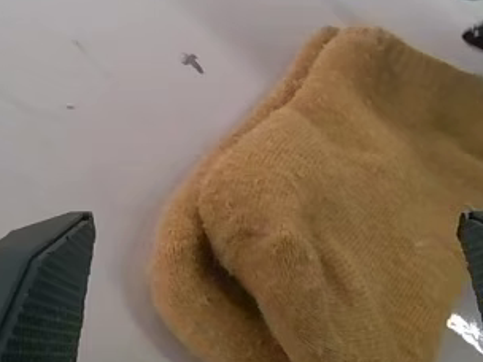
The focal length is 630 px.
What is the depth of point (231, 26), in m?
0.231
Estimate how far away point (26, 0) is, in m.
0.184
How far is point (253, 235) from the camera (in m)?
0.138
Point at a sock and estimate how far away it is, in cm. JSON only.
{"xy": [331, 210], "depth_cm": 16.2}
